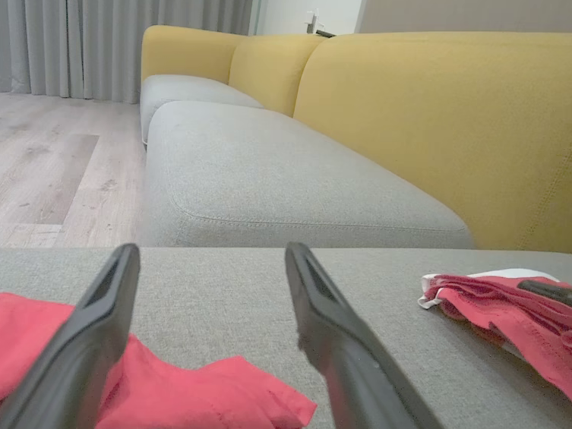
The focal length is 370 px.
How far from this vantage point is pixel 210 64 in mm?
2551

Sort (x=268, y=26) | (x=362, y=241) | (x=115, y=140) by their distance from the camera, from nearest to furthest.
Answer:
(x=362, y=241)
(x=115, y=140)
(x=268, y=26)

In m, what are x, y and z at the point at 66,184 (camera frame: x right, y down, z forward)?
(-0.844, -0.118, 1.310)

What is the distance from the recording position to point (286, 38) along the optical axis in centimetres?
185.6

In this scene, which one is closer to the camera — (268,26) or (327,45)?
(327,45)

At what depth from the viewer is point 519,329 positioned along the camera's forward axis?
9.86 inches

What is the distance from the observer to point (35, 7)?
2669 millimetres

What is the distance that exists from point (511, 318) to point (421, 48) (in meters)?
0.912

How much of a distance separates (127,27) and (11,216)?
2596mm

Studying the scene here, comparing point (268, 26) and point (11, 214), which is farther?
point (268, 26)

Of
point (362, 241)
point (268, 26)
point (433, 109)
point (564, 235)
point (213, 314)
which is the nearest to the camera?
point (213, 314)

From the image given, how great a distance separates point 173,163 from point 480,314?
0.577 metres

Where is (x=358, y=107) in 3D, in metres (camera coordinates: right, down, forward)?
(0.214, -0.324, 1.198)

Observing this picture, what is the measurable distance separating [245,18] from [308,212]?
3.279 m

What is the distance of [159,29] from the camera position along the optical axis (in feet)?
8.178

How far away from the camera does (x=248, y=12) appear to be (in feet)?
10.917

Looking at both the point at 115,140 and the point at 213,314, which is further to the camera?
the point at 115,140

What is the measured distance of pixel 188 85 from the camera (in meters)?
1.940

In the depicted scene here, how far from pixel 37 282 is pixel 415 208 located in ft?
1.977

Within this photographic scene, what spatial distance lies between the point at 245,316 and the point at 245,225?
0.939 ft

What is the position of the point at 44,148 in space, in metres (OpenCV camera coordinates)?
(-1.181, -0.333, 1.645)

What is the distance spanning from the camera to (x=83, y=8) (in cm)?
281.2

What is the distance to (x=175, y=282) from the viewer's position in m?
0.293
